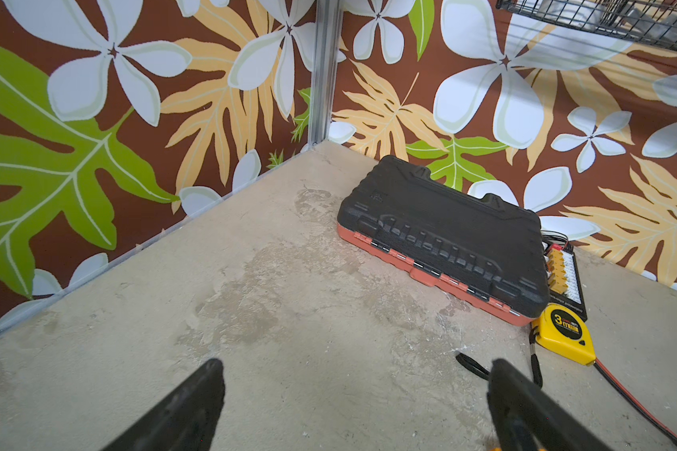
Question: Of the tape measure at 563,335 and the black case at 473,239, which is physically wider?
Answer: the black case

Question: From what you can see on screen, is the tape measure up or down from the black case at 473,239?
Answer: down

